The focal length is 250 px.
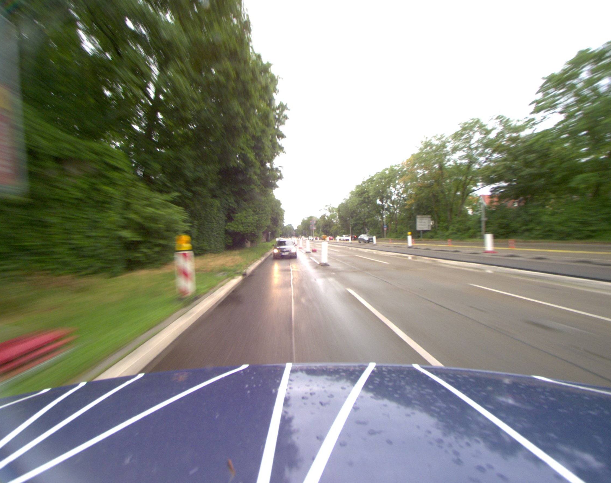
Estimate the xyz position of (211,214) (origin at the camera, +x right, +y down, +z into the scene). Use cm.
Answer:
(-731, -205, 1851)

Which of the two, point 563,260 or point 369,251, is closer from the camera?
point 563,260

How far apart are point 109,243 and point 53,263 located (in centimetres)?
159

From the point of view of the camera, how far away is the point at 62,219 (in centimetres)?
729

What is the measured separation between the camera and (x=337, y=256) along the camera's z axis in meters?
18.9

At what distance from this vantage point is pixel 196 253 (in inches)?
688

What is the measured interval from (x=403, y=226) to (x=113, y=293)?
57190 mm

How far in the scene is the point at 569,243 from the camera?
74.7 feet

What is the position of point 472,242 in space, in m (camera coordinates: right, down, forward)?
(20.39, 0.06, 31.84)

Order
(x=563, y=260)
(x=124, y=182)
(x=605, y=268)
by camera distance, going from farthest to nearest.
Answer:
(x=563, y=260) → (x=605, y=268) → (x=124, y=182)

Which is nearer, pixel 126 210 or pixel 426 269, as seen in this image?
pixel 126 210

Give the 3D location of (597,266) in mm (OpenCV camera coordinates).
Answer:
(11442, 985, 10565)

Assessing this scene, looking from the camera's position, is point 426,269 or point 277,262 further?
point 277,262

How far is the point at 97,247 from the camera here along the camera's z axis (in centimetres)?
782

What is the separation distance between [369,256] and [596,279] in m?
10.7

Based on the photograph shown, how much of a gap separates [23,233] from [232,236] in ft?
55.3

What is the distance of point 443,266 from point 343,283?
6.01 m

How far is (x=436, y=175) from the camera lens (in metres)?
42.6

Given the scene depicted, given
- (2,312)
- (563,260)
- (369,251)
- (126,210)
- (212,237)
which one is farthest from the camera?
(369,251)

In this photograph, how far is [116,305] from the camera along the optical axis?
5.59 m

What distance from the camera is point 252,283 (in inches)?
358

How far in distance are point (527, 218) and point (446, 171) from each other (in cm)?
1784

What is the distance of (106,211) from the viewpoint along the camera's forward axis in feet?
25.8
